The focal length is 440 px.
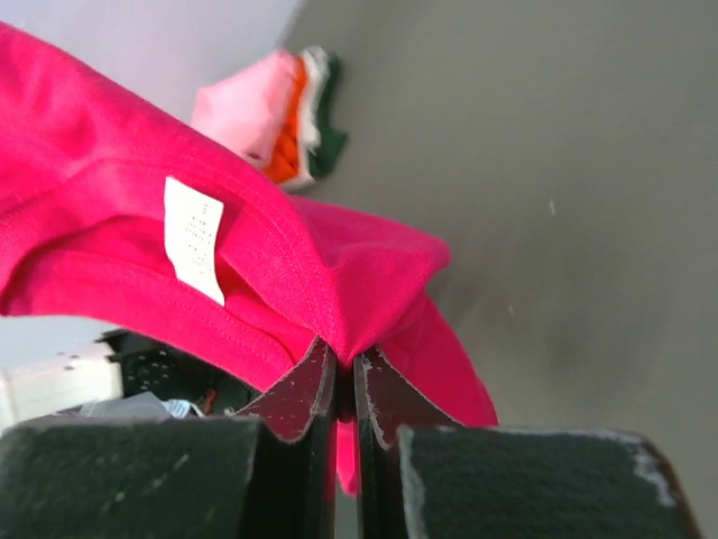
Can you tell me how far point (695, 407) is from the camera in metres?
0.323

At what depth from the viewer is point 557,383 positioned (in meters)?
0.382

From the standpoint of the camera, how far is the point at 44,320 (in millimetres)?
758

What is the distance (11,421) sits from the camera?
453mm

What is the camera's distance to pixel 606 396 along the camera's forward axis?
0.357 meters

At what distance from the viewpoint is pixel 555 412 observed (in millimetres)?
376

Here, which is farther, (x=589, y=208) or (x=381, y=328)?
(x=589, y=208)

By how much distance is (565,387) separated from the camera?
0.377m

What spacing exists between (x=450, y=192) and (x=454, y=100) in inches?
4.78

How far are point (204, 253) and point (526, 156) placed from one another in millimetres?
394

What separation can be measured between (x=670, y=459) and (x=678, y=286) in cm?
13.3

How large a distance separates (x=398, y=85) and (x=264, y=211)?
0.510 metres

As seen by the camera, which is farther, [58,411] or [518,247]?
[58,411]

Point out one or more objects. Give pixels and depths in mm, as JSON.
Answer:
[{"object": "label", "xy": [193, 238], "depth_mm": 153}]

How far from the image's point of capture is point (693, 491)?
31.2 cm

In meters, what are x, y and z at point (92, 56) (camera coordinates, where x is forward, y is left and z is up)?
(0.670, 0.411, 0.334)

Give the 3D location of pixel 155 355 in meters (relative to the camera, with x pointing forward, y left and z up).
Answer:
(0.539, 0.251, -0.101)

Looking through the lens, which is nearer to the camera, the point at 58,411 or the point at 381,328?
the point at 381,328
